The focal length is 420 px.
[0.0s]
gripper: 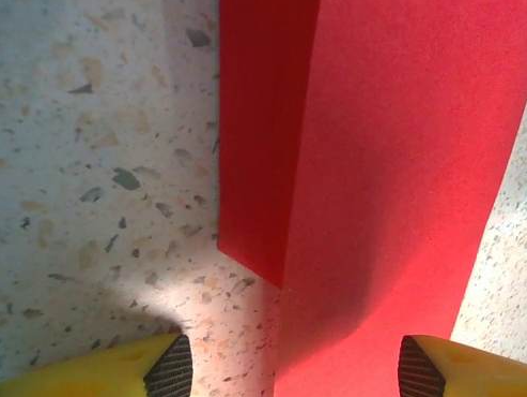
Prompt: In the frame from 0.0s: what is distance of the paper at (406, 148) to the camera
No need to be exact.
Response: That's 9 centimetres.

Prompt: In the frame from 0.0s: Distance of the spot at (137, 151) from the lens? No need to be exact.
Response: It's roughly 7 centimetres from the lens.

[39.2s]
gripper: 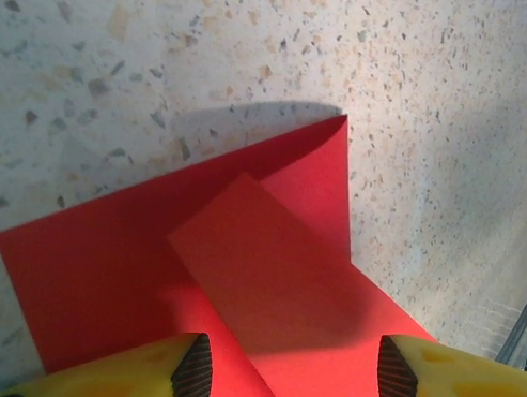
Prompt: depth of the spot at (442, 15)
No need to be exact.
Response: About 16 centimetres from the camera.

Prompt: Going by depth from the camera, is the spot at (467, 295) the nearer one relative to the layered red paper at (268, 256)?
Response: Nope.

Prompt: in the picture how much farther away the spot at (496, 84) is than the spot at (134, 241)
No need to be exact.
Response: Just about 15 centimetres.

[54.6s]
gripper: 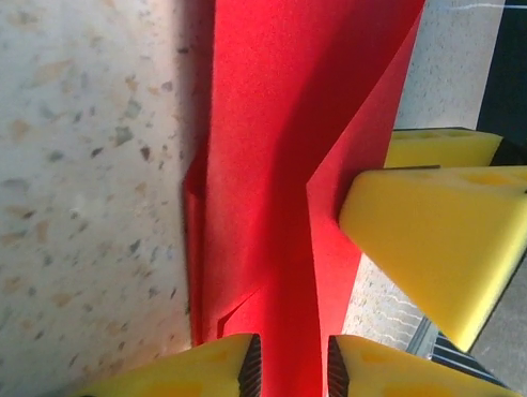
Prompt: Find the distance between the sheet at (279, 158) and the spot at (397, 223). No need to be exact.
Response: Close to 3 centimetres.

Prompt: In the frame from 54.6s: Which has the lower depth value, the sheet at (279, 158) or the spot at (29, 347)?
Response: That's the spot at (29, 347).

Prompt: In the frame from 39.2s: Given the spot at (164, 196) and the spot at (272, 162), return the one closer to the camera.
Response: The spot at (164, 196), I think.

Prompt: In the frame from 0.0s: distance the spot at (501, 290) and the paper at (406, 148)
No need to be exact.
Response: ~14 centimetres

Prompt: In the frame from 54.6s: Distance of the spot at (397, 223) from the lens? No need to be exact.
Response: Somewhere near 9 centimetres.

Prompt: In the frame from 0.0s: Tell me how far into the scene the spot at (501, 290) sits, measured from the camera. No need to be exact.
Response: Roughly 19 centimetres.

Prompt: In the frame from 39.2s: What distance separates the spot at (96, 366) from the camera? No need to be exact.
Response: It's roughly 7 centimetres from the lens.

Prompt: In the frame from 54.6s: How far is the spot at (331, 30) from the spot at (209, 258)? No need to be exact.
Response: About 6 centimetres, straight-line.

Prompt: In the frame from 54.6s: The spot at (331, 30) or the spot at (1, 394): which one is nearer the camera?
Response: The spot at (1, 394), by the look of it.

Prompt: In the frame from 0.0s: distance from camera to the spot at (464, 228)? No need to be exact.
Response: Close to 13 centimetres.

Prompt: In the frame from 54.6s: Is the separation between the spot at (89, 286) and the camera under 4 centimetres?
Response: Nope.

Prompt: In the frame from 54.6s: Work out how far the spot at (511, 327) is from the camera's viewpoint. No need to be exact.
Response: Roughly 8 centimetres from the viewpoint.

